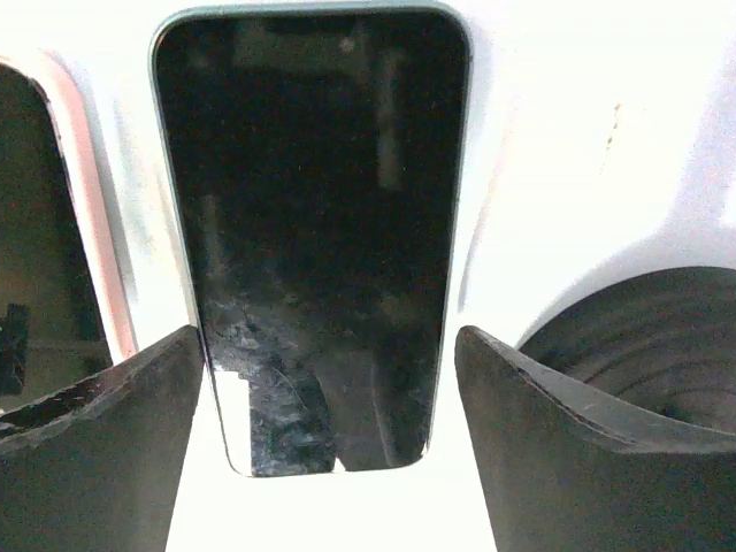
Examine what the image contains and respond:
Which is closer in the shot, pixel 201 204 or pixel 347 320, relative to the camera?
pixel 201 204

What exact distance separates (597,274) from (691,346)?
3.5 cm

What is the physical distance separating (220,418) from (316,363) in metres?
0.04

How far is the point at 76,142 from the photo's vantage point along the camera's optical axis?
113 millimetres

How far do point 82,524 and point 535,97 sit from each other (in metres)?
0.13

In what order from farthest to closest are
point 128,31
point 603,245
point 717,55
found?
point 603,245 > point 717,55 > point 128,31

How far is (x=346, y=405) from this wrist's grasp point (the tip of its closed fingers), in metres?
0.03

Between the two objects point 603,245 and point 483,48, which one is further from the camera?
point 603,245

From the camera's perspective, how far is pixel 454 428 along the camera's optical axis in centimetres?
18.1

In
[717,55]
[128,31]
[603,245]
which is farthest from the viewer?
[603,245]

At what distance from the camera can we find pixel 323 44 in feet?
0.36

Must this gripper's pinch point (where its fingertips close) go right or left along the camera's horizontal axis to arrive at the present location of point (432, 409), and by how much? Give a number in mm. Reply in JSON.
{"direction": "right", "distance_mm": 34}

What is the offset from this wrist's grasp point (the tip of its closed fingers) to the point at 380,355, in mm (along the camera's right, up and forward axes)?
(16, -6, 4)

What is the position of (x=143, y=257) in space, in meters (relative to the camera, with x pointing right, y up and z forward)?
(-0.063, 0.005, 0.135)

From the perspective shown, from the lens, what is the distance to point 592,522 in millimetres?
74

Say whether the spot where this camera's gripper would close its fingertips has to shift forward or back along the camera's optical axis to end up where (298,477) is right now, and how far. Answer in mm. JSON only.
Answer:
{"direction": "forward", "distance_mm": 36}

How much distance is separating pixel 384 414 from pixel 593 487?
0.321 feet

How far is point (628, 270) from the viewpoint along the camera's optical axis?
0.515ft

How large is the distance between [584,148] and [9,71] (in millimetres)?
140

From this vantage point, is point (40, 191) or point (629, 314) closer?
point (40, 191)

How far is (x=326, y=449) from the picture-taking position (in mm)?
173

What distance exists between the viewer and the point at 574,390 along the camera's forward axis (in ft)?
0.32

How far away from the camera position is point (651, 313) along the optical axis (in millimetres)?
151

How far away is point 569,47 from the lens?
0.12 metres

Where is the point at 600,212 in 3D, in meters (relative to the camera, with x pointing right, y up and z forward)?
(0.066, 0.018, 0.146)

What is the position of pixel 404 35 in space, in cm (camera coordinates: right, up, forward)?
(0.8, 5.4, 11.1)

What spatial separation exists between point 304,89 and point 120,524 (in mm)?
99
